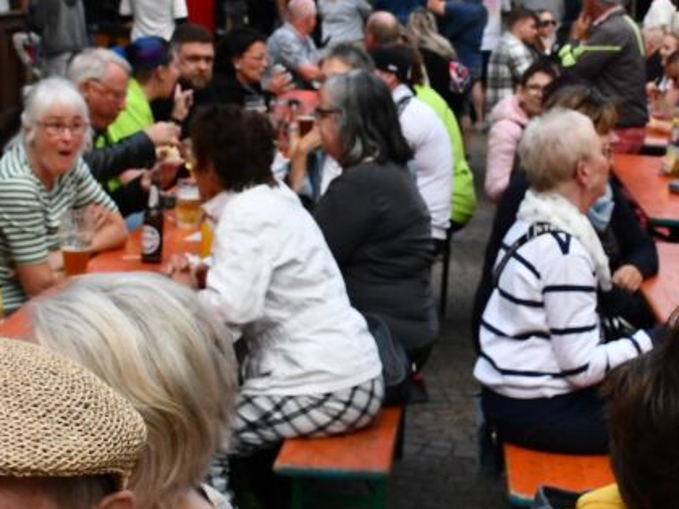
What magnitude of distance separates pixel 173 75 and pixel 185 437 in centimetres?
701

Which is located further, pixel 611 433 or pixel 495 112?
pixel 495 112

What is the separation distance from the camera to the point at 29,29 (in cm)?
1727

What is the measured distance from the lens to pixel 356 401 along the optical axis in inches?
218

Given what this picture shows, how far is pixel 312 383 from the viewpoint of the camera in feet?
18.0

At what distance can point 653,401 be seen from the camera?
229cm

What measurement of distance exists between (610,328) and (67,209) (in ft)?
7.02

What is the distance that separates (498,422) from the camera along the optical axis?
542 cm

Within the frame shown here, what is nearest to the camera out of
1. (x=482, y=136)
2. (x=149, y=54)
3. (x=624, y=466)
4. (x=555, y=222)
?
(x=624, y=466)

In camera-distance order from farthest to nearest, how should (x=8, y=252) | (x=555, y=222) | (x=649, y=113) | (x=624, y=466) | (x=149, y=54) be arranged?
(x=649, y=113) > (x=149, y=54) > (x=8, y=252) > (x=555, y=222) > (x=624, y=466)

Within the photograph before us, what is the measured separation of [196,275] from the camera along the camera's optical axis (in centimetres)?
613

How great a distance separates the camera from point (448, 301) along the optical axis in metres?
10.3

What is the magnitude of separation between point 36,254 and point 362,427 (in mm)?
1500

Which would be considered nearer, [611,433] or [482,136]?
[611,433]

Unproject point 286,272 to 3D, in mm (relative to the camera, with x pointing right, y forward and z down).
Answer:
(-168, 5470, 57)

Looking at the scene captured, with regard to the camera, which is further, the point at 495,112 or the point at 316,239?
the point at 495,112

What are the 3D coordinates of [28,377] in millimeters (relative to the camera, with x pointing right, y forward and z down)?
(-294, 1626, 116)

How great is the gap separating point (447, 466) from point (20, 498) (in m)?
5.60

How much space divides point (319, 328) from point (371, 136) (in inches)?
52.9

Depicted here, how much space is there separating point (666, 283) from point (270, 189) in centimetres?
216

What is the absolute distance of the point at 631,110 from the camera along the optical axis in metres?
11.0

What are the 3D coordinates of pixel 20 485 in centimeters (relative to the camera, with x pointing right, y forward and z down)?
(-30, 161, 22)

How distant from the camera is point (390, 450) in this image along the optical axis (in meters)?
5.43
